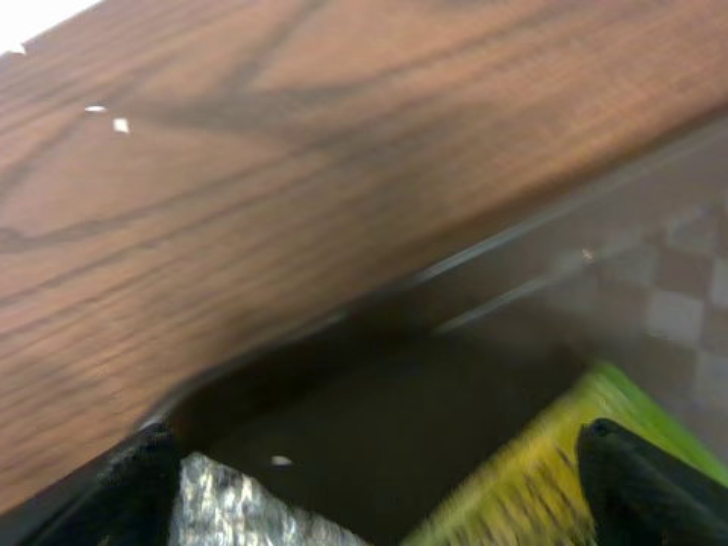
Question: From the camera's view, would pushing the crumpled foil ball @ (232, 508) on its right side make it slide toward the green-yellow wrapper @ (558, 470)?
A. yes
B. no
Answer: B.

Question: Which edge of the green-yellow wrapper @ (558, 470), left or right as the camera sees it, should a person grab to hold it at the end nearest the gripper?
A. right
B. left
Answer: B.

